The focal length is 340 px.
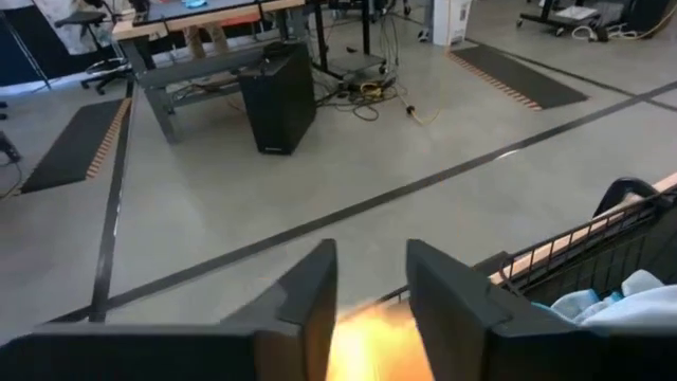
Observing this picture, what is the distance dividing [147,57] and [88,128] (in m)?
1.013

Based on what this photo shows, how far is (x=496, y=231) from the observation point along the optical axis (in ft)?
5.523

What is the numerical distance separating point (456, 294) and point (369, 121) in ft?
8.635

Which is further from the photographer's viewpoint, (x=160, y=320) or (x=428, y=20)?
(x=428, y=20)

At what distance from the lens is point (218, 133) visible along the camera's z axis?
8.704 ft

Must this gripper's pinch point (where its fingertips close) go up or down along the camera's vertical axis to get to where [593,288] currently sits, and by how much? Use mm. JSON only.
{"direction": "down", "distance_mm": 110}

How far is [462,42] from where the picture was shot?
3757 mm

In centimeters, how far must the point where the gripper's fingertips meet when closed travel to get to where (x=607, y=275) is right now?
52.7

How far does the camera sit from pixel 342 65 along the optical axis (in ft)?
10.662

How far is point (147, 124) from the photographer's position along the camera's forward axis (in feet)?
9.456

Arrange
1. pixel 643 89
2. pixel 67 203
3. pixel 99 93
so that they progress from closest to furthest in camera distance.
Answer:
pixel 67 203
pixel 643 89
pixel 99 93

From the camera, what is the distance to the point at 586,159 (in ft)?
6.803

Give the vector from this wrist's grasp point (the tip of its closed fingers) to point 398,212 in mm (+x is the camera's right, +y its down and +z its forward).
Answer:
(294, 79, 1732)

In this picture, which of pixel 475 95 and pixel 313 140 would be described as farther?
pixel 475 95

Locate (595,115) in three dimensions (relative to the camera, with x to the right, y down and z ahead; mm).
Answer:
(1829, -563, 2449)

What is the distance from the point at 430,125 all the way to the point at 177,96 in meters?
1.952

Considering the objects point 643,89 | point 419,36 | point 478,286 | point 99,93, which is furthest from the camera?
point 419,36

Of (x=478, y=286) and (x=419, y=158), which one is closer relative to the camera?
(x=478, y=286)

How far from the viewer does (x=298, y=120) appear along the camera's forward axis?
240.5 cm

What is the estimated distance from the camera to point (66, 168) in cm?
244.4

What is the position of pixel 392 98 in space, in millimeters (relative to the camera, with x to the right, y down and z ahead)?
(433, -799, 2885)

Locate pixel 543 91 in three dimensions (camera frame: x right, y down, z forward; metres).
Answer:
(1.646, -0.836, 2.777)

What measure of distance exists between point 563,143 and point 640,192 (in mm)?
1939

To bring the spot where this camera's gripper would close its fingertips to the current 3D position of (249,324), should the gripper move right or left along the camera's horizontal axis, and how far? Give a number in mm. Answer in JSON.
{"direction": "left", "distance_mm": 26}

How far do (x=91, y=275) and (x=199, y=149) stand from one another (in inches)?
44.10

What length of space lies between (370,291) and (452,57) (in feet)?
9.446

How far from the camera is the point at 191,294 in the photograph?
5.010 feet
